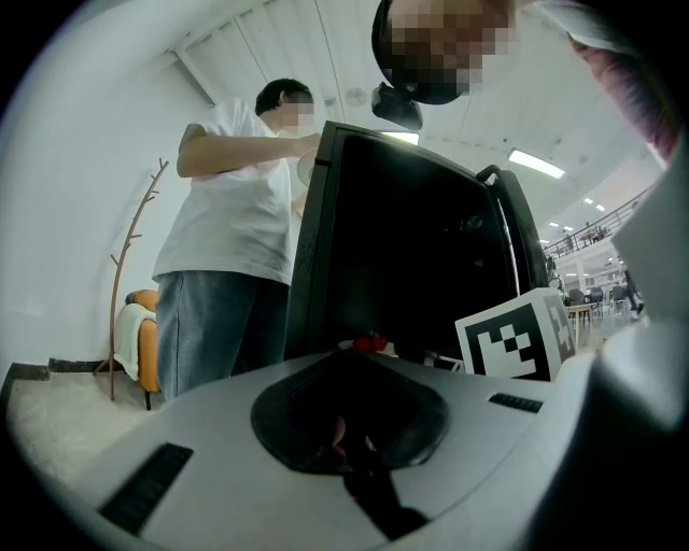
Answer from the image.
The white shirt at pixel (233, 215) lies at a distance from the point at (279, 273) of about 0.147 meters.
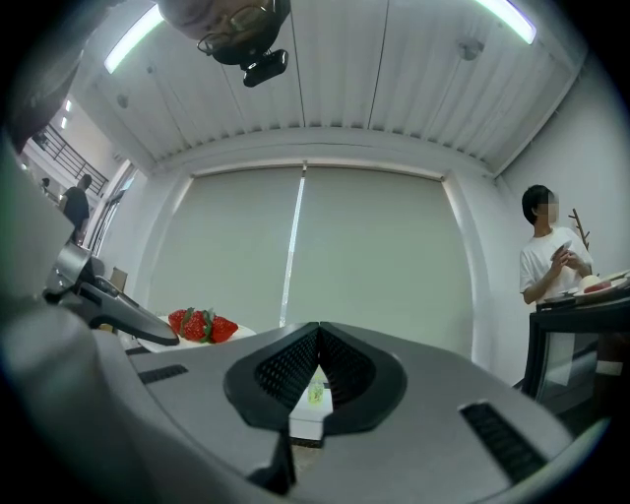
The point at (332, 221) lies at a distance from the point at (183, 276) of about 1.620 meters.
